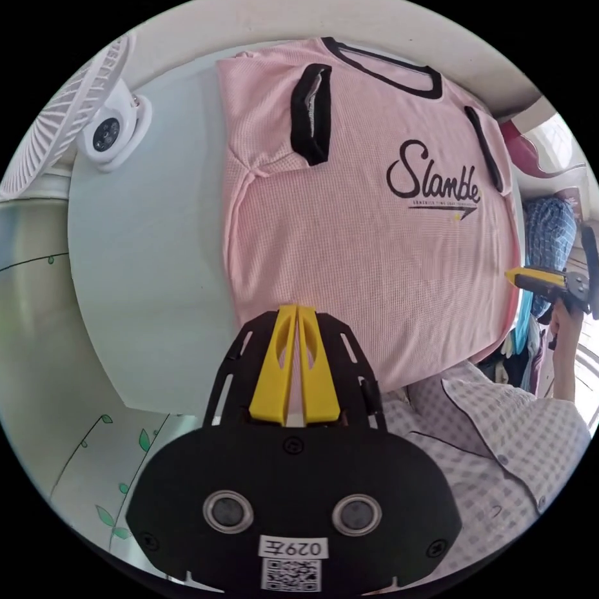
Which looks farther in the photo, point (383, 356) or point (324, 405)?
point (383, 356)

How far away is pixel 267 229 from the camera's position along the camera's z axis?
0.176 meters

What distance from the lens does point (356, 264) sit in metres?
0.194

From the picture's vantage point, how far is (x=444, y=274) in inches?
8.24

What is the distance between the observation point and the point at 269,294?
7.62 inches

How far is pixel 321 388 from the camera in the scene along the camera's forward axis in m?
0.069

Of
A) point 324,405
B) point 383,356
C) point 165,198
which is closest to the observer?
point 324,405

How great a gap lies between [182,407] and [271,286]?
0.266 metres

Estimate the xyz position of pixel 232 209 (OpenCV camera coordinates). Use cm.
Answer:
(-6.5, -8.7, 15.8)

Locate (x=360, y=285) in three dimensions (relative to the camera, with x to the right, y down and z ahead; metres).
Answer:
(0.070, -0.016, 0.200)

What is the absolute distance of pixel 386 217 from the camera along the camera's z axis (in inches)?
7.18

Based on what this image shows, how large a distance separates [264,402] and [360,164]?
231 mm

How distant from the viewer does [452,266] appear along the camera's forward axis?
20.8cm

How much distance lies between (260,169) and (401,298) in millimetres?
219

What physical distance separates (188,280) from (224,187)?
0.110m

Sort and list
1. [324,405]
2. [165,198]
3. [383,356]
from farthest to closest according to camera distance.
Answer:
[383,356], [165,198], [324,405]

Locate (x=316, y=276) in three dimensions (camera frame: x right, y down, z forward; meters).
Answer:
(0.018, -0.025, 0.194)

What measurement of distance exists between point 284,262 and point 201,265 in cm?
9.4

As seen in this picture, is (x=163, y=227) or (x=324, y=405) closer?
(x=324, y=405)

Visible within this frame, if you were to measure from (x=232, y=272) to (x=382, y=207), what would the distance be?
0.179m

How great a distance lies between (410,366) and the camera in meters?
0.242

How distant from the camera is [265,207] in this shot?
0.557 ft

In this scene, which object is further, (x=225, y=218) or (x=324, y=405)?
(x=225, y=218)
